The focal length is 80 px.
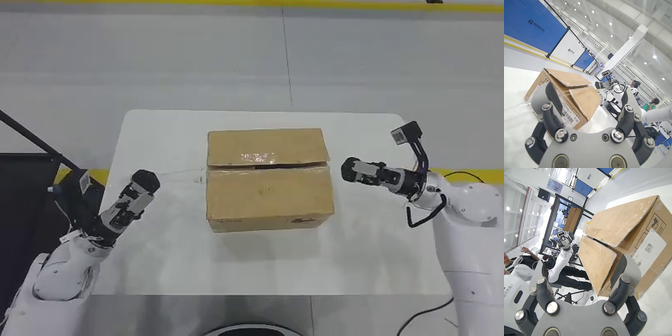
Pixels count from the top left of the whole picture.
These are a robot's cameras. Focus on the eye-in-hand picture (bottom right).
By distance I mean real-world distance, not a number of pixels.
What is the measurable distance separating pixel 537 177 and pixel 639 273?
4.601m

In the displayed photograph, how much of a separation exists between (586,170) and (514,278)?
3.718 m

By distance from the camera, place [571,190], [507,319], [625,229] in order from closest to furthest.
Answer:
1. [625,229]
2. [507,319]
3. [571,190]

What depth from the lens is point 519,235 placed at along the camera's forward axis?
14.351 ft

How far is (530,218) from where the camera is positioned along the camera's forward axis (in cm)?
469.2

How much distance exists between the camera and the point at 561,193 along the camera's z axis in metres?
3.465

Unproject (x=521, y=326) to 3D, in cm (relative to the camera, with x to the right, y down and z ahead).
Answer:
(-5.0, 5.6, 5.1)

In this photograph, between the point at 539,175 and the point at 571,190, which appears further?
the point at 571,190

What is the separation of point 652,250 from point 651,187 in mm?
1413

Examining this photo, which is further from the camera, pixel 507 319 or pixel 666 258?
pixel 507 319

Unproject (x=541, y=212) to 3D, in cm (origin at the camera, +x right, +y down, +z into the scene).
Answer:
(-315.2, -258.2, 493.2)

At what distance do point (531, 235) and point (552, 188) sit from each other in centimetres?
353.0

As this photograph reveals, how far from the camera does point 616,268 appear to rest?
3.76 inches

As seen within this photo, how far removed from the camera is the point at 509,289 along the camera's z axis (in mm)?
335

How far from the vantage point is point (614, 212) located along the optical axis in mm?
245

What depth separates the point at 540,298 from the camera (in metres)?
0.063

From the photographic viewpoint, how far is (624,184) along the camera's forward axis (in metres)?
1.601
